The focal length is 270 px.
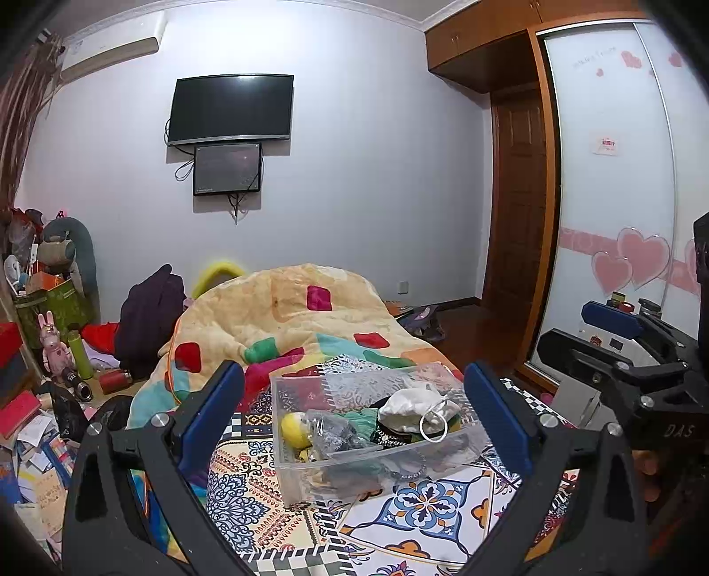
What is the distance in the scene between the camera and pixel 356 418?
1.002 ft

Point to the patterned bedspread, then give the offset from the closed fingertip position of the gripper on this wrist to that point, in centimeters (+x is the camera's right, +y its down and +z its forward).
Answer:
(425, 514), offset (7.2, 19.8, 6.7)

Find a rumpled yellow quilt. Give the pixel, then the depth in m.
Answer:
(283,315), 0.791 m

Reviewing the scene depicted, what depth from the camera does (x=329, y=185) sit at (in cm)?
157.7

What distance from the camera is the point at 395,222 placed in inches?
72.25

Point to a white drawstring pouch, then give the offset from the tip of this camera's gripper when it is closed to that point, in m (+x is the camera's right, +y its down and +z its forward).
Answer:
(412, 412), offset (0.060, 0.099, 0.133)

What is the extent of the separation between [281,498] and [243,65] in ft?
6.195

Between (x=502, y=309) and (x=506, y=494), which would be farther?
(x=502, y=309)

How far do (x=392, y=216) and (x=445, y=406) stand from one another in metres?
1.678

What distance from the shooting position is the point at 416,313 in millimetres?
1624

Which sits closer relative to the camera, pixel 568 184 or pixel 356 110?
pixel 568 184

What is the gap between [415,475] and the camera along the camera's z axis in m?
0.244

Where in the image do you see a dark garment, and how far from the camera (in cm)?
(148, 315), 66.9 cm

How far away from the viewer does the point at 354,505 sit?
0.702 feet

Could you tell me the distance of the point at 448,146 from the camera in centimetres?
182.1

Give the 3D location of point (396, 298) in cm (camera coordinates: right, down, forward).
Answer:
(30.5, 9.1, 202.7)

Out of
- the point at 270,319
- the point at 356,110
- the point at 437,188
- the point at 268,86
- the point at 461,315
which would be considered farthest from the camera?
the point at 461,315

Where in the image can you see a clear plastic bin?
(354, 465)

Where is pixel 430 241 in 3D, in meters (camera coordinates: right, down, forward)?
(0.565, -0.338, 2.001)

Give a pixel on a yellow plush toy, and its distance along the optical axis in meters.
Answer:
(295,428), 0.268 meters

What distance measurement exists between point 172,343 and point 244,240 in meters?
0.960

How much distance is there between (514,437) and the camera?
6.1 cm

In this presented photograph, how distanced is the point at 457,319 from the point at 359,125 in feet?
5.330
